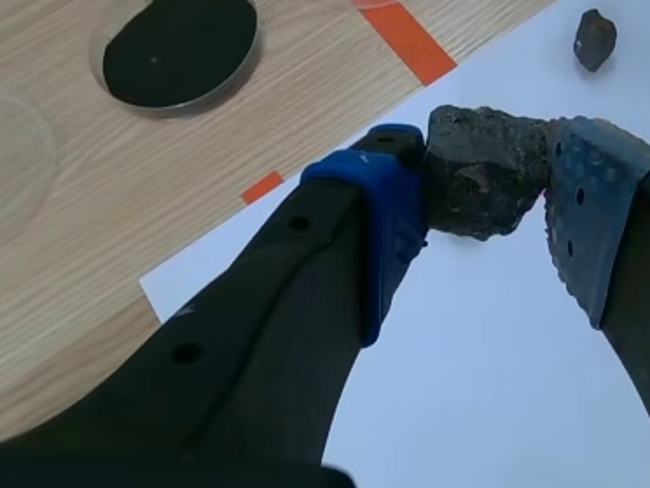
Planning a pinch grasp: is the grey mineral chunk at (x=486, y=172) narrower than the 60 mm finger gap? Reply YES or NO.
YES.
